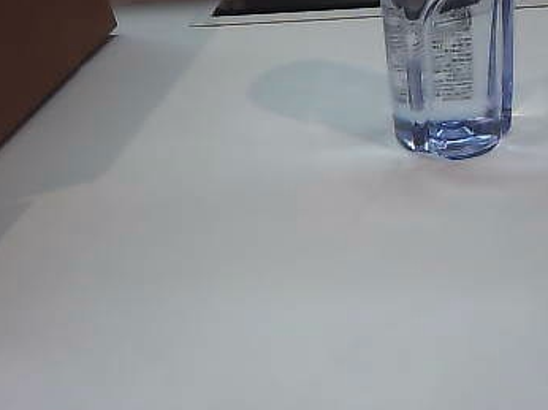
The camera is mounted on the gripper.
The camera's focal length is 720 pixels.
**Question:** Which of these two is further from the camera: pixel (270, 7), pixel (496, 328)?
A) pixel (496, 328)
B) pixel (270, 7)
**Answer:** B

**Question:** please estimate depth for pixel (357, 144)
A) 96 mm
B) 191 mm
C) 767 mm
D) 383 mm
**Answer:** D

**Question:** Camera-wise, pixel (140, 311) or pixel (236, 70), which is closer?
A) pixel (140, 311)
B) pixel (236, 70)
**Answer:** A

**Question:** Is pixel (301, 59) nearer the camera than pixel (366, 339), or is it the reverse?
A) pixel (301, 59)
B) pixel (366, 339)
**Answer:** B

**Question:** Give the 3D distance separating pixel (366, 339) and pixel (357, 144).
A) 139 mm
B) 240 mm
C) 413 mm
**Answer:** A

